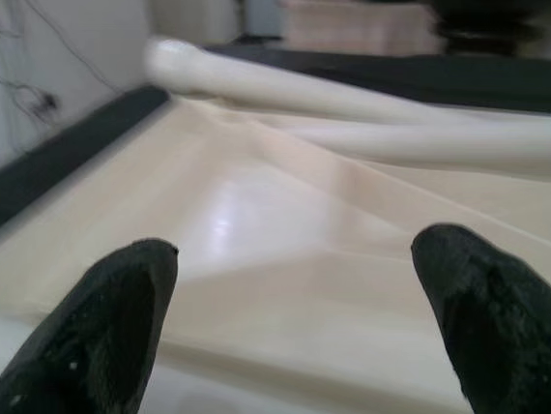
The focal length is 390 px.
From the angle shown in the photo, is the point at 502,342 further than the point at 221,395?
No

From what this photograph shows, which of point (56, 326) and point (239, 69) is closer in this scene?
point (56, 326)

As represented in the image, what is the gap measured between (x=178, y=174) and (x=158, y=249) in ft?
0.664

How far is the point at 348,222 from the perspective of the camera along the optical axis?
22.7cm

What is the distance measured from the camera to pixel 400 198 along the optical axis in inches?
9.62

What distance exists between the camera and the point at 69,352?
60 millimetres

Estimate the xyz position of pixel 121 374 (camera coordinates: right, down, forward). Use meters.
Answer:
(-0.028, 0.030, 0.070)

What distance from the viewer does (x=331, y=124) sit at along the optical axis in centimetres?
30.6

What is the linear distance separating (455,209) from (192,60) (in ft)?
0.846

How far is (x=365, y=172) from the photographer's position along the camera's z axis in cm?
26.6

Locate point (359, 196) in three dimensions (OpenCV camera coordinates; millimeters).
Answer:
(52, -6, 247)

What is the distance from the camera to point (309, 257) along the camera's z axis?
200 mm

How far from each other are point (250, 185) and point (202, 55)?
0.531ft

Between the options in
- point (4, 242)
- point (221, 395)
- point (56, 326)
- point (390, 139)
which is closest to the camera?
point (56, 326)

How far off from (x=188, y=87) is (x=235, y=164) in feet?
0.373

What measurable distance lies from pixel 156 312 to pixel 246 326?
79 millimetres

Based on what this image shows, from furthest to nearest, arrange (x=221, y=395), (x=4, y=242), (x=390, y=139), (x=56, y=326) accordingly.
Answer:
1. (x=390, y=139)
2. (x=4, y=242)
3. (x=221, y=395)
4. (x=56, y=326)

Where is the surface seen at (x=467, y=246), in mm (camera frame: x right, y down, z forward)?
(39, 8, 83)

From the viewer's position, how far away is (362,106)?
318 millimetres

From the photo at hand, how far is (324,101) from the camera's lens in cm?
32.8

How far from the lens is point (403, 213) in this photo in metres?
0.232

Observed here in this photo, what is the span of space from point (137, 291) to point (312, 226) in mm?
157

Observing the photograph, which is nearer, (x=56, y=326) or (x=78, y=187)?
(x=56, y=326)
